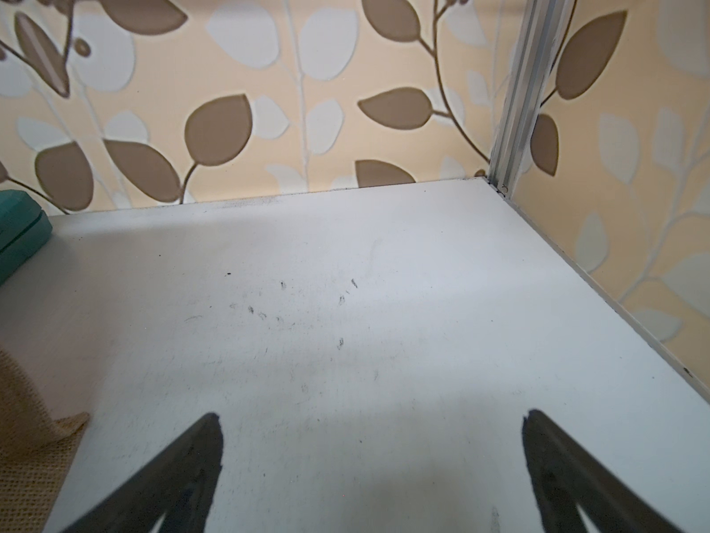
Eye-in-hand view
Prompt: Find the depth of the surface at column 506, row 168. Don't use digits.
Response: forty-six centimetres

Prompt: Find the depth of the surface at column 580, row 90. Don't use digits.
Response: thirty-four centimetres

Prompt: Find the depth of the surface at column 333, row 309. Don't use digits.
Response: twenty-eight centimetres

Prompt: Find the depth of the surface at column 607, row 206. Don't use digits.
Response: thirty-two centimetres

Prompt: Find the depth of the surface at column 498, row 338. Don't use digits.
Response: twenty-four centimetres

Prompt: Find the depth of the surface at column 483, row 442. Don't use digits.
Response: nineteen centimetres

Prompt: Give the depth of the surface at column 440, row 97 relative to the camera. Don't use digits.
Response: forty-one centimetres

